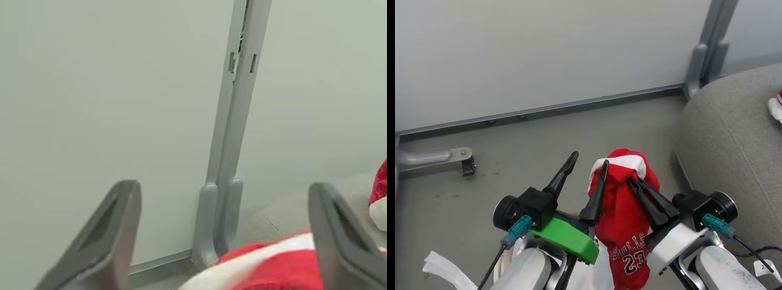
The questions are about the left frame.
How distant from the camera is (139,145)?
72.4 cm

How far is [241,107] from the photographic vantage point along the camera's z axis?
829mm

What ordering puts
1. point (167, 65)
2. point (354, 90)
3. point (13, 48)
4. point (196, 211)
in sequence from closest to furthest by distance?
1. point (13, 48)
2. point (167, 65)
3. point (196, 211)
4. point (354, 90)

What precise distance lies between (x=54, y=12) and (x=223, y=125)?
1.227 ft

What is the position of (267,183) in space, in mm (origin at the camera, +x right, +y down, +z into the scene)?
(171, 89, 960)

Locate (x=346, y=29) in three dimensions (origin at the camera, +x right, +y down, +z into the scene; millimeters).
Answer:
(330, -250, 912)

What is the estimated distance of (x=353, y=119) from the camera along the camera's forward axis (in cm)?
105.9

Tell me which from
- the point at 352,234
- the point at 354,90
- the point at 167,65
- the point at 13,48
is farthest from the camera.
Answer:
the point at 354,90

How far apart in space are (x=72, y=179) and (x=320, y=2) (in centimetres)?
58.1

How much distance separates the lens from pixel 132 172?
2.400 feet

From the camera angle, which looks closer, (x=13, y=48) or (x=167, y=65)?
(x=13, y=48)

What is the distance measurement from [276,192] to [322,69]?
298 millimetres

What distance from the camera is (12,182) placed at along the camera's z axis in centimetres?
62.1

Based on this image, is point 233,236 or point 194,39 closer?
point 194,39

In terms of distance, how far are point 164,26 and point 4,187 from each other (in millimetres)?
339

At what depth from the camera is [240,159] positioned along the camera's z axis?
88.1cm

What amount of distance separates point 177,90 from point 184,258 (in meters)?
0.377

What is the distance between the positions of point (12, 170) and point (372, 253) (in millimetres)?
609

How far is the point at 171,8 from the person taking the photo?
667mm

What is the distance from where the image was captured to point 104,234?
88 mm

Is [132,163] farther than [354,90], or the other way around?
[354,90]

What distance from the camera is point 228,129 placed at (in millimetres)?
833

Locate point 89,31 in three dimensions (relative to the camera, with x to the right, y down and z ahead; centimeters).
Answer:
(-14.3, -15.8, 60.7)
